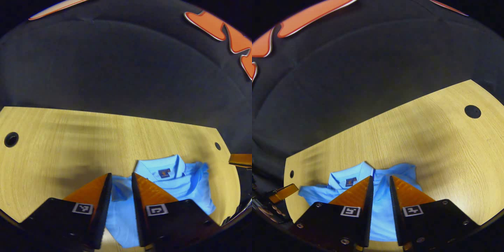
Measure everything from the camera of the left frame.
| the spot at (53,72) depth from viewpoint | 19.7 cm |
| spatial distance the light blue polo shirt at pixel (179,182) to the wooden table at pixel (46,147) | 36.8 cm |
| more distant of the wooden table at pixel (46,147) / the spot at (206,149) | the spot at (206,149) |
